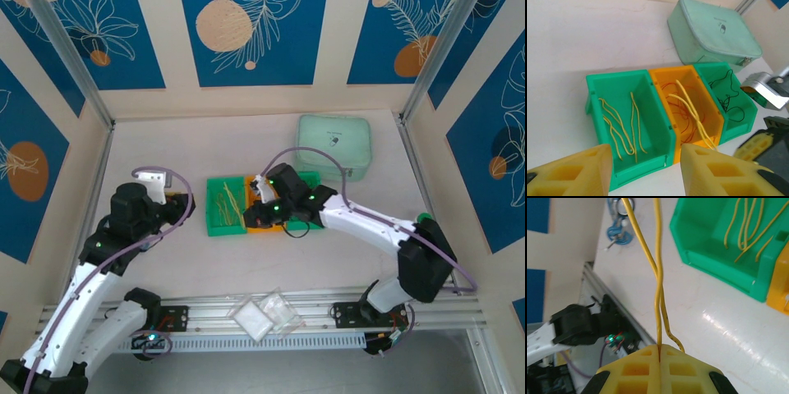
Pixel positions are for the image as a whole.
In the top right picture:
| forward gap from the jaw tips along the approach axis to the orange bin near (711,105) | 9.7 inches |
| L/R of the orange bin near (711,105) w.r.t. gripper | Right |
